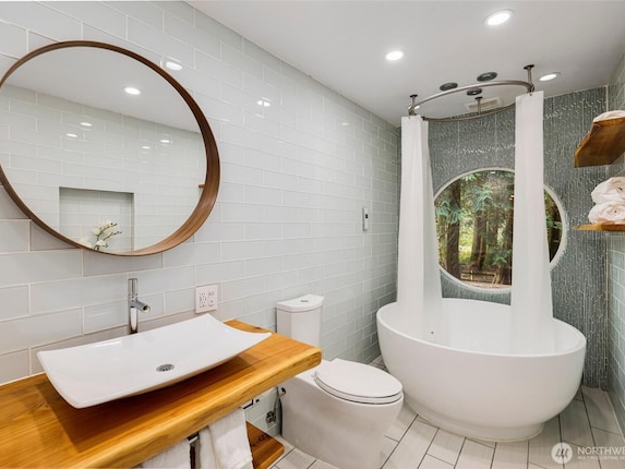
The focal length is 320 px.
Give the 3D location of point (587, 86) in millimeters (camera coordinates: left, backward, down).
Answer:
(-2241, -2667, -1208)

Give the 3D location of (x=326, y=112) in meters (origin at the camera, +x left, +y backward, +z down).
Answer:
(-0.11, -2.56, -0.98)

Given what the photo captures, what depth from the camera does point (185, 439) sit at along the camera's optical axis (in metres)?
0.99

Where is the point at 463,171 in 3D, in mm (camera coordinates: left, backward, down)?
(-1543, -3318, -645)

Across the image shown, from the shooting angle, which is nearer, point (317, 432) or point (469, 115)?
point (317, 432)

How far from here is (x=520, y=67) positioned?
91.4 inches

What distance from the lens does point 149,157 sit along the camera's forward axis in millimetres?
1474

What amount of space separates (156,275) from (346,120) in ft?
6.77

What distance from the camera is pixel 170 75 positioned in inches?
59.8

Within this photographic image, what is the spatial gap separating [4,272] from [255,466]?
4.22 ft

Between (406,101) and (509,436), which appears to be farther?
(406,101)

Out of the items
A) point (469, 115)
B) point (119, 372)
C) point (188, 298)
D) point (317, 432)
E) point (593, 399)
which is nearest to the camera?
point (119, 372)

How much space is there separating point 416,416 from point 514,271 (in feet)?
4.14

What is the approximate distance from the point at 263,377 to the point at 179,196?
37.8 inches

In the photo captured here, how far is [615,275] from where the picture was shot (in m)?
2.43

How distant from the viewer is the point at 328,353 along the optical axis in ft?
8.36

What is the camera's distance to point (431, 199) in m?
2.75

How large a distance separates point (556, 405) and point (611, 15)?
2224mm

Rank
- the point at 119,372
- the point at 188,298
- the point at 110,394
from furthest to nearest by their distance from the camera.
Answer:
the point at 188,298
the point at 119,372
the point at 110,394

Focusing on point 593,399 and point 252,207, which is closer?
point 252,207

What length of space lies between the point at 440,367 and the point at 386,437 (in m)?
0.61

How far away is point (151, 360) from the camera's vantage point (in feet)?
3.97

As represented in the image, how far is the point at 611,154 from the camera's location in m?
2.18
